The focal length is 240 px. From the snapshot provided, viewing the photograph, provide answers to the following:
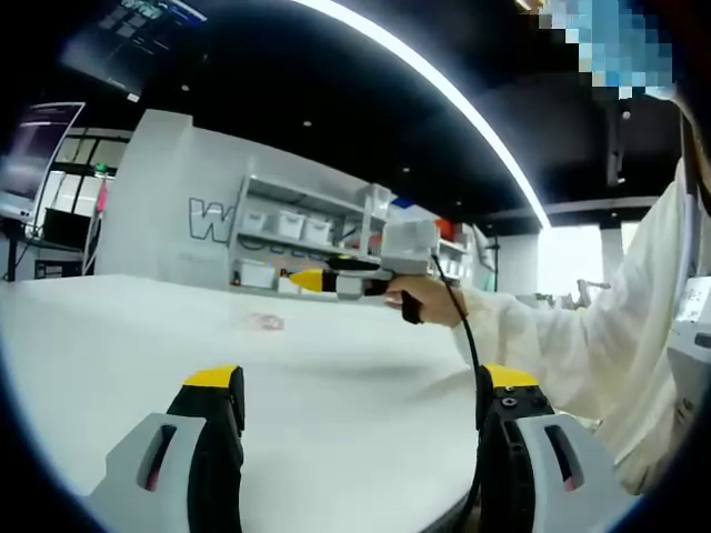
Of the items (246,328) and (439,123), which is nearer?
(246,328)

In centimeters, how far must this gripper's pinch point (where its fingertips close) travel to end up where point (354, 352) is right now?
27.2

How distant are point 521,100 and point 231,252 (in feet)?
10.958

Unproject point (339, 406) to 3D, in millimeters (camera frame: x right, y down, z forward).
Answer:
(-17, 125, 184)

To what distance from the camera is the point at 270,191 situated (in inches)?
95.32

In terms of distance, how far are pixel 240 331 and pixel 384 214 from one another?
296.7 cm

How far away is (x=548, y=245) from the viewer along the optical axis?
3.920 meters

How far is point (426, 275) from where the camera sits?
31.1 cm

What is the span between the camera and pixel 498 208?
4.074 m

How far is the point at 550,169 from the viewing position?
2441mm

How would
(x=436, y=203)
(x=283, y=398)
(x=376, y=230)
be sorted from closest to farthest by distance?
(x=283, y=398) < (x=376, y=230) < (x=436, y=203)

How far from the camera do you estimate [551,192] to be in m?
2.981

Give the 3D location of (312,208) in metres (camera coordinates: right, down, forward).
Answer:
(-0.592, -0.750, 2.947)

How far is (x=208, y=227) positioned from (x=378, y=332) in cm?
258.9

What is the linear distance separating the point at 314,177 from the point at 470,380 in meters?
3.339

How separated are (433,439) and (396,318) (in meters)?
0.843

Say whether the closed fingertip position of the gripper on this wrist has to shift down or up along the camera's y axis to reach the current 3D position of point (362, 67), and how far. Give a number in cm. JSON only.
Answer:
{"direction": "up", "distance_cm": 190.3}

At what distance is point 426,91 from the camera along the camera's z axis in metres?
1.842

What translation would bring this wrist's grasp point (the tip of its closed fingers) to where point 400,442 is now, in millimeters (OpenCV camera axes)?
(32, 75, 8)

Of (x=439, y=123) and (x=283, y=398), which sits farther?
(x=439, y=123)

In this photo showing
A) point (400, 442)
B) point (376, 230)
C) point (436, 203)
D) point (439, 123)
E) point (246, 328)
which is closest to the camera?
point (400, 442)

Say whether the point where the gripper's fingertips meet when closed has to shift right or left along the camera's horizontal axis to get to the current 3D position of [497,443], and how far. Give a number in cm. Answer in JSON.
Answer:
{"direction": "right", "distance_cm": 4.7}

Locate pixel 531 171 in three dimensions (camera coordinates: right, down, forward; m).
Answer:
(2.620, -1.439, 2.659)

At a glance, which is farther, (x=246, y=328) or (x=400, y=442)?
(x=246, y=328)

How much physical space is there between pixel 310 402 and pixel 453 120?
291.6 centimetres

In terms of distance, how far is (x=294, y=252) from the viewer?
119.90 inches

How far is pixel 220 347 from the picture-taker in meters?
0.276
